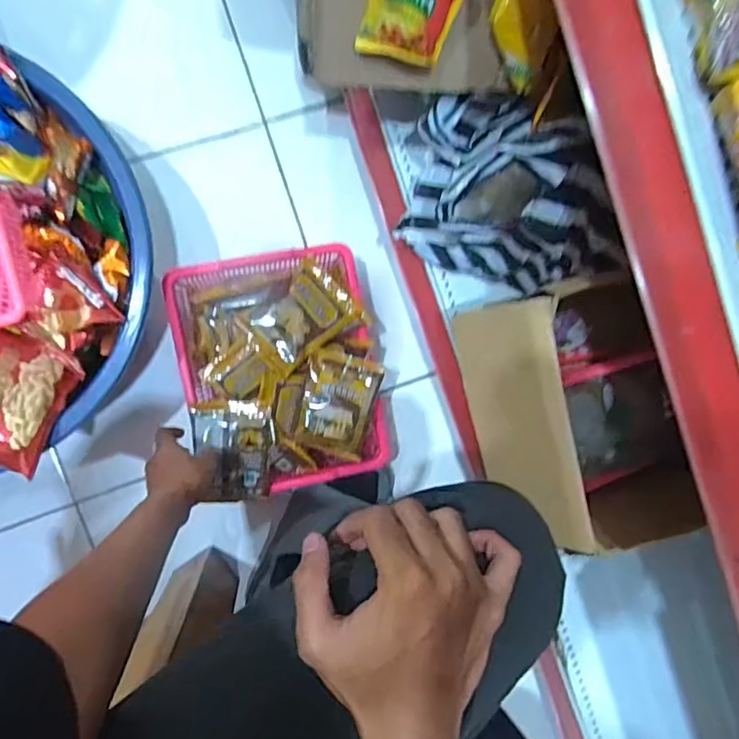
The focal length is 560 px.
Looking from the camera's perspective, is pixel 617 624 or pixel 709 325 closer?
pixel 709 325

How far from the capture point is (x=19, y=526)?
2.442 ft

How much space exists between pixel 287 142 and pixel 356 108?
0.127 metres

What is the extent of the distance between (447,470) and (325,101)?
0.543m

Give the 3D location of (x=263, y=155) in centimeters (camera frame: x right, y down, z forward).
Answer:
(-14.4, -29.2, 75.7)

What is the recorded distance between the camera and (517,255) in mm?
613

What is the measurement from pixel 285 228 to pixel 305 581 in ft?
1.885

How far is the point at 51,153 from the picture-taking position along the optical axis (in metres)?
0.560

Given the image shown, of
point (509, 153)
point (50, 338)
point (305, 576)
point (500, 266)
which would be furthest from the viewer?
point (500, 266)

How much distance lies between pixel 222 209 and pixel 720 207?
606 mm

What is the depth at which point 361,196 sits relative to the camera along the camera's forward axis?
77.3cm

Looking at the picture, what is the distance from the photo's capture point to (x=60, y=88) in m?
0.550

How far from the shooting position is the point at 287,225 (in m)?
0.767

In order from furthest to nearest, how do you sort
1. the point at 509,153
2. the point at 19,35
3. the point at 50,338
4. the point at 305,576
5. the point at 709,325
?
the point at 19,35 > the point at 50,338 > the point at 509,153 > the point at 709,325 > the point at 305,576

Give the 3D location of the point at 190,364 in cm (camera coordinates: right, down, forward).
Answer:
(-22.2, -0.7, 68.9)

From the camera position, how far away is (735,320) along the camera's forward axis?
32.5cm

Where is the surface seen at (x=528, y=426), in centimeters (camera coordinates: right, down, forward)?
(16.0, 5.7, 56.1)

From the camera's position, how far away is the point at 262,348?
670mm

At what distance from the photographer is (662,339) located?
35.6 cm

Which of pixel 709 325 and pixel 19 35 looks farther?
pixel 19 35

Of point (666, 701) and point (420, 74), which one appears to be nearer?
point (420, 74)

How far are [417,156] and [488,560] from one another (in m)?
0.514

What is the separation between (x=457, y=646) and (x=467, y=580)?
33 millimetres
